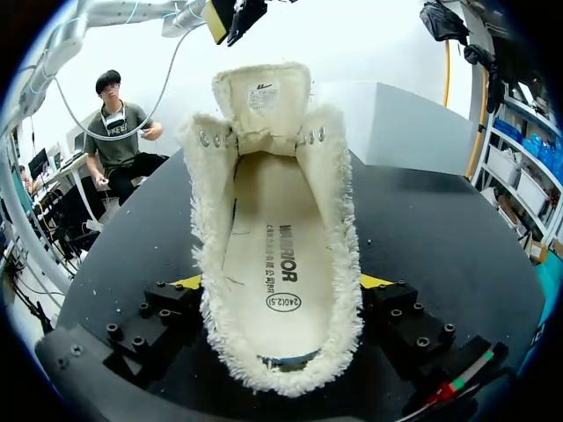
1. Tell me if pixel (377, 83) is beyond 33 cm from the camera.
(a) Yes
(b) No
(b)
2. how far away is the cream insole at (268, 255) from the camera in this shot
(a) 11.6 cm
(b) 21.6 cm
(a)
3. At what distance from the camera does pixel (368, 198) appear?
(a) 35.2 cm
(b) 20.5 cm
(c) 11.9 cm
(b)
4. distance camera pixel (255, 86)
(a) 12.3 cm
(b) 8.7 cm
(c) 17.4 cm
(a)
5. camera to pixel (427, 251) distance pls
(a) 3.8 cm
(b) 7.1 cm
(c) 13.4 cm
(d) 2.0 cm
(c)
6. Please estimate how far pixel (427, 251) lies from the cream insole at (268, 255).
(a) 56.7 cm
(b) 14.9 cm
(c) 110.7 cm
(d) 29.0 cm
(b)
